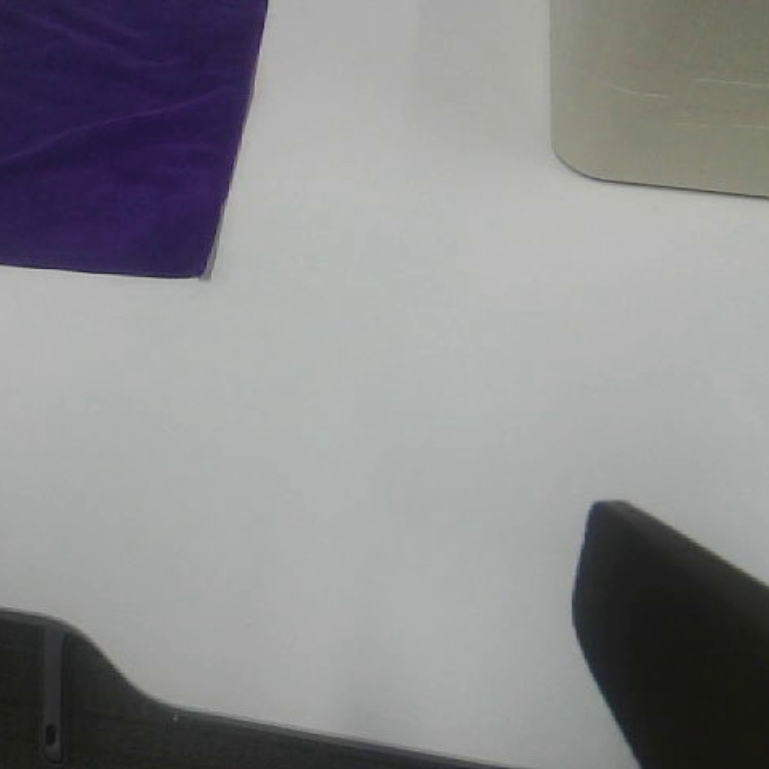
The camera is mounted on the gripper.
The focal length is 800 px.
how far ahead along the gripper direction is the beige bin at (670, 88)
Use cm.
32.6 centimeters
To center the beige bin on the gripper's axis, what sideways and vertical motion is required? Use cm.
Right 20.6 centimeters and up 5.3 centimeters
